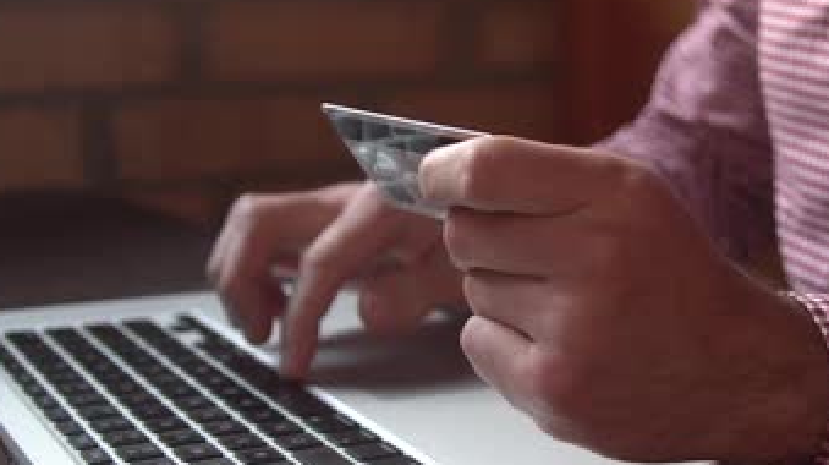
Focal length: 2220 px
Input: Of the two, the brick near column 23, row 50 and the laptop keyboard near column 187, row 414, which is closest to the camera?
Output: laptop keyboard
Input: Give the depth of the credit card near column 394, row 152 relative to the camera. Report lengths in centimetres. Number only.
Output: 79.4
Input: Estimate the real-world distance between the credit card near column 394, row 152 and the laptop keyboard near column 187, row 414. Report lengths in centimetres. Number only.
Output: 16.0
